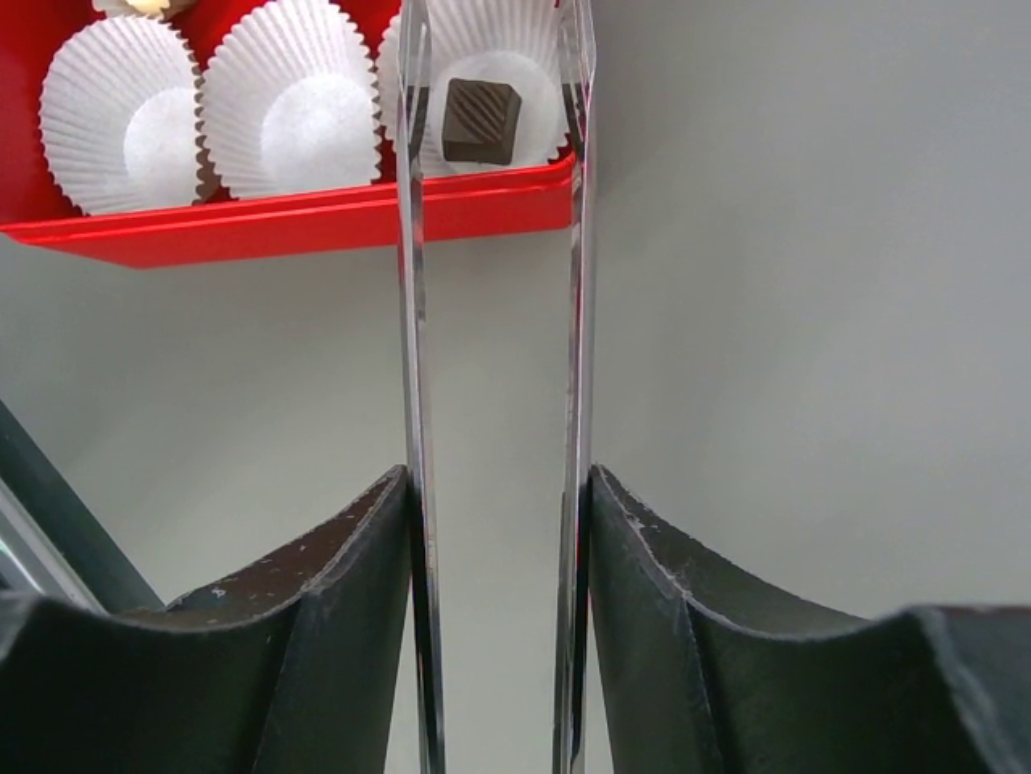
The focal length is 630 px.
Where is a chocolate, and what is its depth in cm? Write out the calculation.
Location: (480, 113)
Edge pixels: (476, 161), (486, 83)
Size in pixels = sqrt((486 - 476)^2 + (161 - 83)^2) = 79 px
Physical size: about 2.7 cm
Distance = focal length * physical size / size in pixels = 630 * 2.7 / 79 = 21.5 cm
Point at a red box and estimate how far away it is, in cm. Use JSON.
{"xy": [517, 200], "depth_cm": 20.0}
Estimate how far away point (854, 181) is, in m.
0.230
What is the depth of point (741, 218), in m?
0.234
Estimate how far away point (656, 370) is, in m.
0.239
